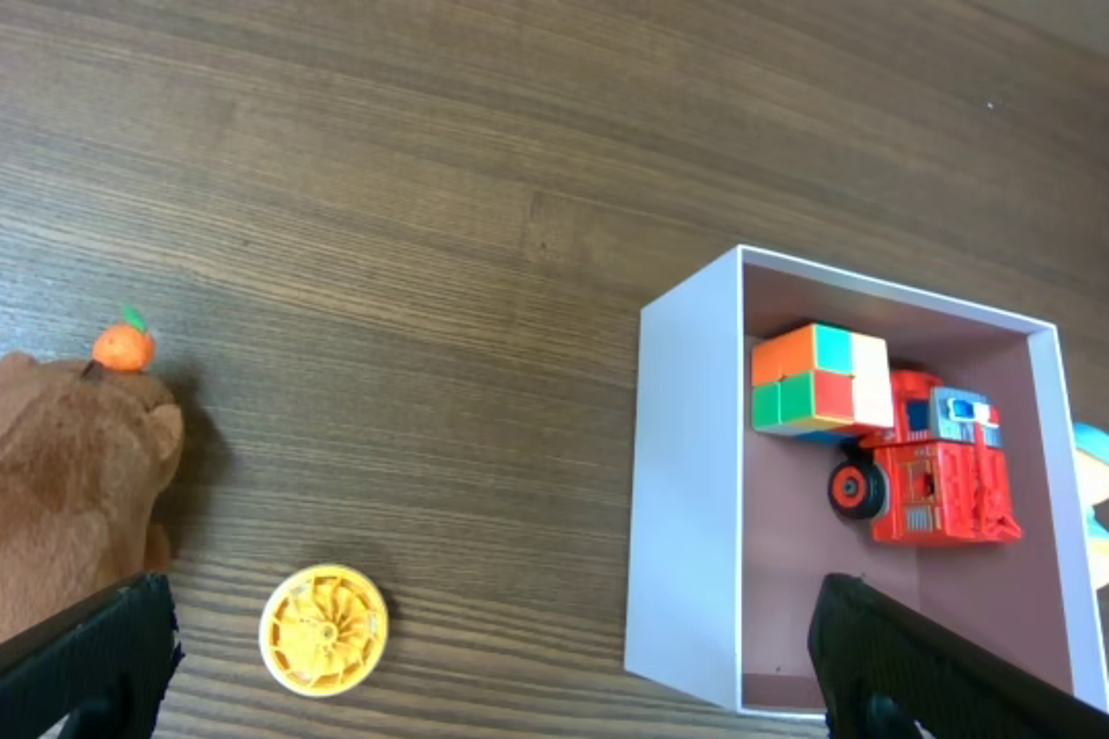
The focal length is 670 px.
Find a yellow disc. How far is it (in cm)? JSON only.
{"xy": [323, 627], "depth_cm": 27.0}
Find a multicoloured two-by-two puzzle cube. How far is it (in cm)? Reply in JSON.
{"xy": [820, 378], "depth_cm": 33.5}
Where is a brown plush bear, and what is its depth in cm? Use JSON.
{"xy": [5, 530], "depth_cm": 19.9}
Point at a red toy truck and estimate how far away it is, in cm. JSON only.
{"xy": [921, 475], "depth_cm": 33.7}
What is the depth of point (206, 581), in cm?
28.5
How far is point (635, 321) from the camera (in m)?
0.38
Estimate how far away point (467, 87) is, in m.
0.38
